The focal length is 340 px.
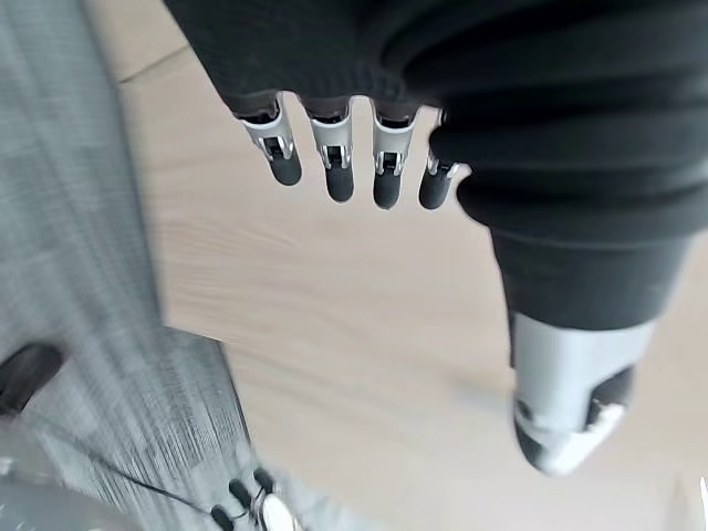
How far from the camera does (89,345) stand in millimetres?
590

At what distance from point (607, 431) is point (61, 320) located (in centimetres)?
71.2

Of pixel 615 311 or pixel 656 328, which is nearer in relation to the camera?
pixel 615 311

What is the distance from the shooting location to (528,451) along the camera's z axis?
12.4 centimetres

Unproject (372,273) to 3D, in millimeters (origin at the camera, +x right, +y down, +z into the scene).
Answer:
(14, -14, 461)

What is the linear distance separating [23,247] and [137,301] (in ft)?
0.585

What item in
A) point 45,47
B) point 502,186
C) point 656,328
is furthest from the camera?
point 45,47

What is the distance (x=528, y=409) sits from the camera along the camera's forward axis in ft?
0.361

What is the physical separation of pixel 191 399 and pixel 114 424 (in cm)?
14.2

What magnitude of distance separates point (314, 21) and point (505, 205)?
0.049 metres

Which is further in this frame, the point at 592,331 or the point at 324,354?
the point at 324,354

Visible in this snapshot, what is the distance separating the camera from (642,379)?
0.355 m

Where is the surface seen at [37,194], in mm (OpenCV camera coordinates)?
(-479, -132, 511)

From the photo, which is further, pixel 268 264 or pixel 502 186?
pixel 268 264

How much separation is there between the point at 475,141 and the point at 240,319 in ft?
2.138

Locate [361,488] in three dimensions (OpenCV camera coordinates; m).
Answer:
(-0.002, 0.394, 0.669)

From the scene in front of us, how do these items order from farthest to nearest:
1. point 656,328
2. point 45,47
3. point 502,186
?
point 45,47
point 656,328
point 502,186

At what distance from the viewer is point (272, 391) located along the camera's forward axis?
710 millimetres

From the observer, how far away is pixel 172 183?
599mm

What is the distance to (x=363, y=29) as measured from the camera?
5.9 cm

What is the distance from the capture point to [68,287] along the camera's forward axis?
1.822 ft

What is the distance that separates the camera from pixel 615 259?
0.062m

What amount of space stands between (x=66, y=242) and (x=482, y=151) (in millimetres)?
687
